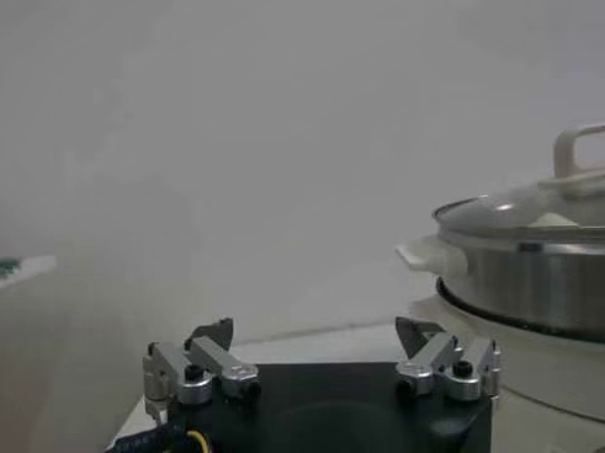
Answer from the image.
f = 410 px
1. Is the steamer at pixel [587, 289] or the surface at [498, 166] the nearer one?
a. the steamer at pixel [587, 289] b. the surface at [498, 166]
a.
2. Are the camera and the surface at [333, 257] separated by more than 1.4 m?
a. No b. Yes
a.
3. Can you see whether the surface at [583, 420] or the surface at [493, 164] is farther from the camera?
a. the surface at [583, 420] b. the surface at [493, 164]
b.
4. Next, the distance between the steamer at pixel [587, 289] and the surface at [333, 257].
a. 0.674 m b. 0.463 m
b.
5. Depth estimate for the surface at [350, 305], please.
a. 0.703 m b. 0.486 m c. 0.336 m
a.
6. What's the 3D distance the surface at [493, 164] to the surface at [170, 292]?
a. 0.588 m b. 0.312 m c. 0.088 m d. 0.165 m
a.
7. Let me know the depth of the surface at [170, 292].
a. 0.446 m b. 1.052 m c. 0.291 m d. 0.685 m
d.
8. Estimate the camera's range to the surface at [191, 305].
a. 0.402 m b. 0.689 m
b.
